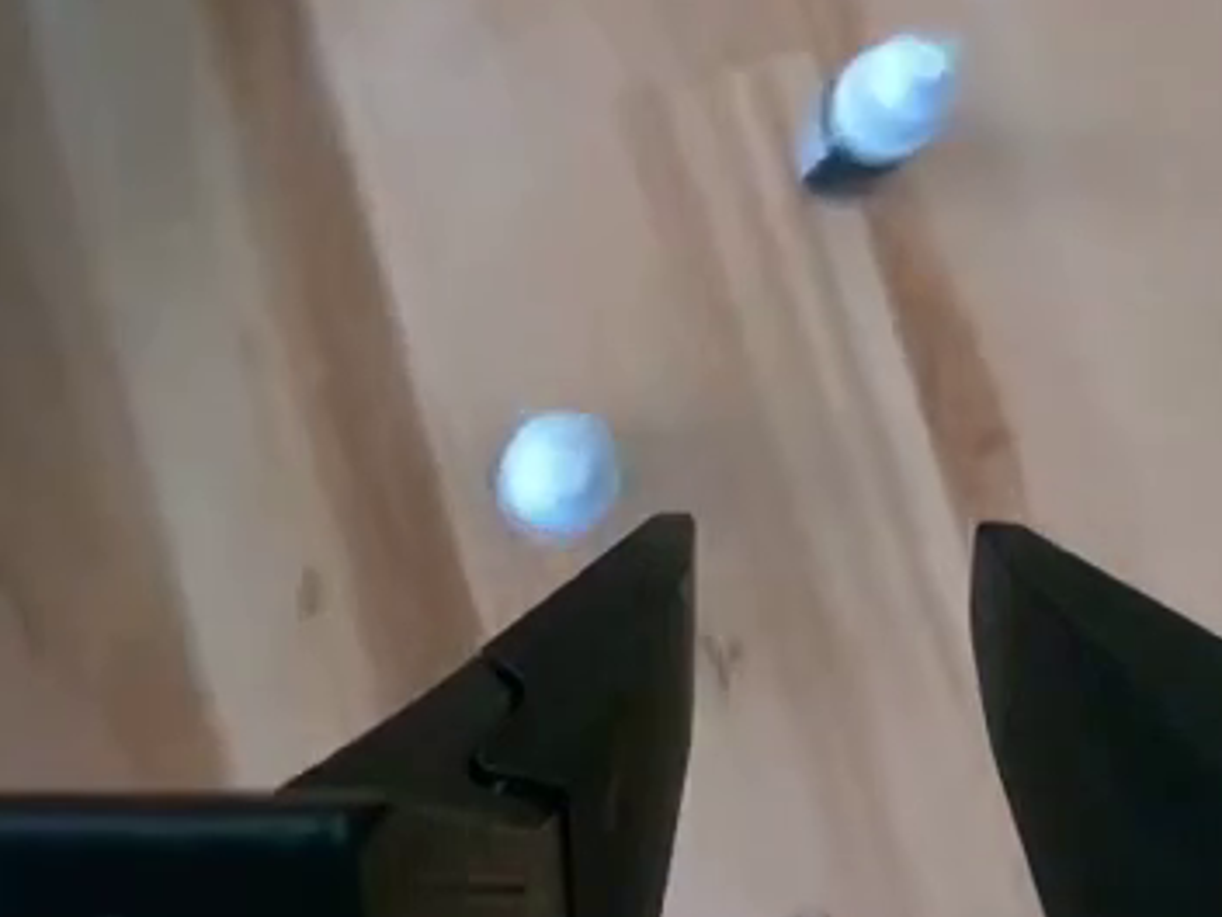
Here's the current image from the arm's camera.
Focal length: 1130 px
Sliding the white-capped bottle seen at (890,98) over to the white cap seen at (557,481) would move it in the image in this vertical direction: down.
direction to move the white-capped bottle to reach the white cap seen at (557,481), left or right: left
